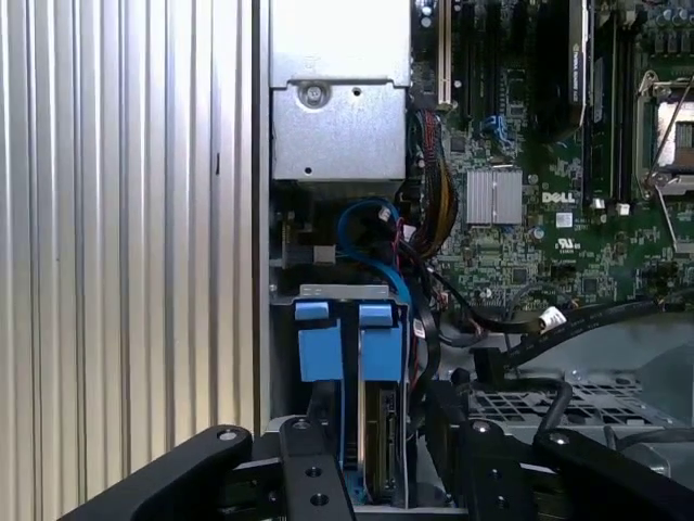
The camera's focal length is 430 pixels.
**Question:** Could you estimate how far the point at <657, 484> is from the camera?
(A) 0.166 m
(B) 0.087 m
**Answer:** B

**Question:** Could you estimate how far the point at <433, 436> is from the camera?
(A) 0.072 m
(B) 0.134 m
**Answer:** B

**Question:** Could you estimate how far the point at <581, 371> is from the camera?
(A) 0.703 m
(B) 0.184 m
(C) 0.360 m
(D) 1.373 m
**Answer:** C

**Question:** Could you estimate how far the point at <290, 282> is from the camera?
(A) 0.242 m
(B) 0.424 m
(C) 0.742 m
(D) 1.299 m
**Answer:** A

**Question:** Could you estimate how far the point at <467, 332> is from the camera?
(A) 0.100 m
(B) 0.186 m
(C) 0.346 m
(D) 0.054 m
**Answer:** C

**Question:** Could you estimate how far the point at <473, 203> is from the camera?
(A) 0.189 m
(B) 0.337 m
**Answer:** B

